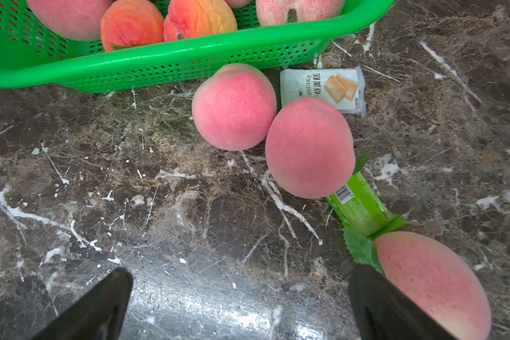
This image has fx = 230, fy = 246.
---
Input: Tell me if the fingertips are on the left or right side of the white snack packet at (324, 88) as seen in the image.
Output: left
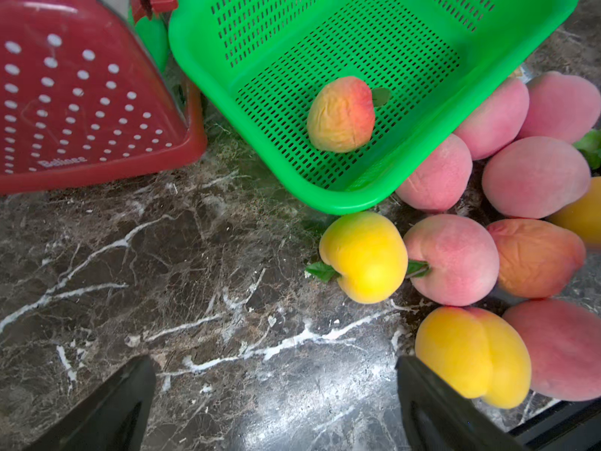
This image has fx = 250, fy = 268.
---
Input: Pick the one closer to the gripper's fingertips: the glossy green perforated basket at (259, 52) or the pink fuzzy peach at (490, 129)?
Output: pink fuzzy peach
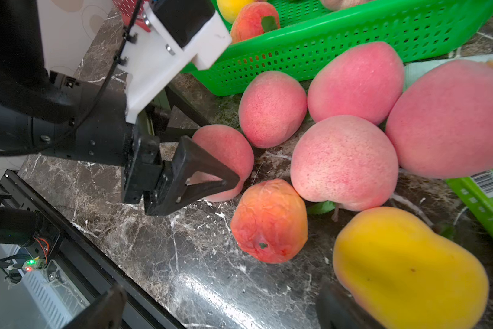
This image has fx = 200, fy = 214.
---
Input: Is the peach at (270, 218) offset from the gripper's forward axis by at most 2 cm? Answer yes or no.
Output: no
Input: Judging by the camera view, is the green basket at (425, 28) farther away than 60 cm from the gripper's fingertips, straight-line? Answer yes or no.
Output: no
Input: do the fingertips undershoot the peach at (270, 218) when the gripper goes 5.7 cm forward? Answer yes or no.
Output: yes
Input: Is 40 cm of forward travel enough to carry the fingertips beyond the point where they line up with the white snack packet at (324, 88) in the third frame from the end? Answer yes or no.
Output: yes
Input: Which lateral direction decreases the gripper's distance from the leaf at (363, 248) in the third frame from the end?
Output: right
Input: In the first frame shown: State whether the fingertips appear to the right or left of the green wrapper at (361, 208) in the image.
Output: left
